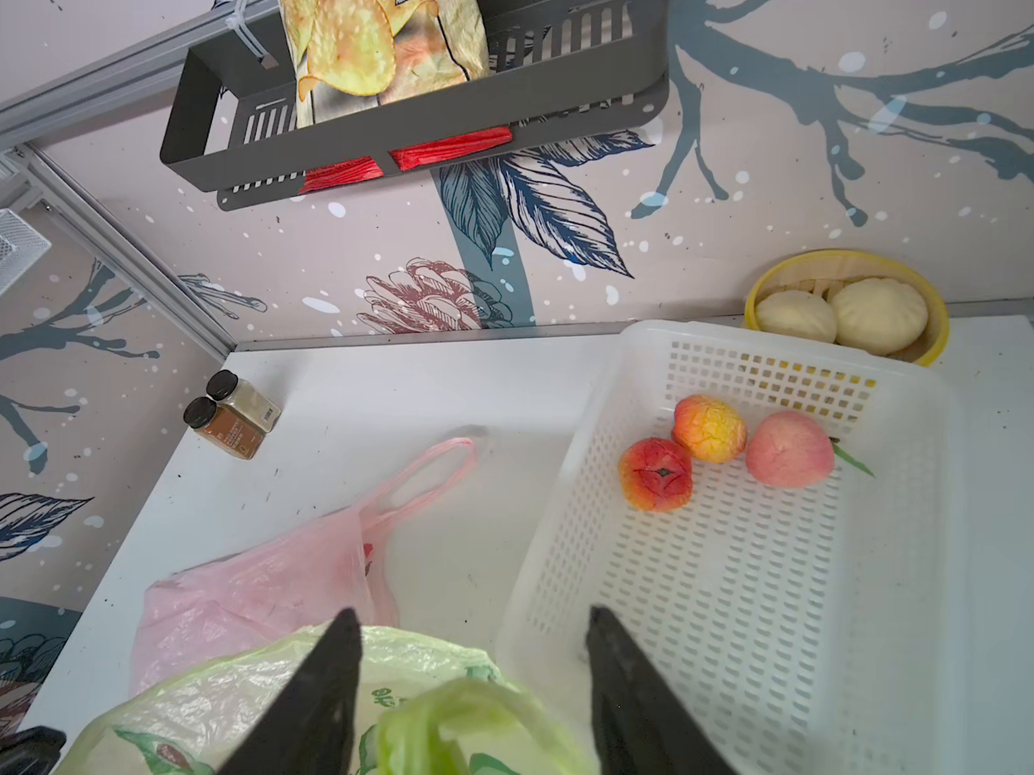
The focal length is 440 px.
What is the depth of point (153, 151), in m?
0.582
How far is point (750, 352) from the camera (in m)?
0.416
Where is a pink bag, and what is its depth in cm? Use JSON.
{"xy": [238, 601], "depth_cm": 52.3}
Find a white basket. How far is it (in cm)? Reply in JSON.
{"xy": [789, 601], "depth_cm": 37.9}
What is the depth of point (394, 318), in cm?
74.4
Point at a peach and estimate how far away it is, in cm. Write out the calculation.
Position in the image: (657, 481)
Opposite edges: (619, 474), (692, 474)
Size in the image = 692 - 619 = 73 px
True size ~ 6.5 cm
Depth = focal length * true size / size in the image = 440 * 6.5 / 73 = 39.2 cm
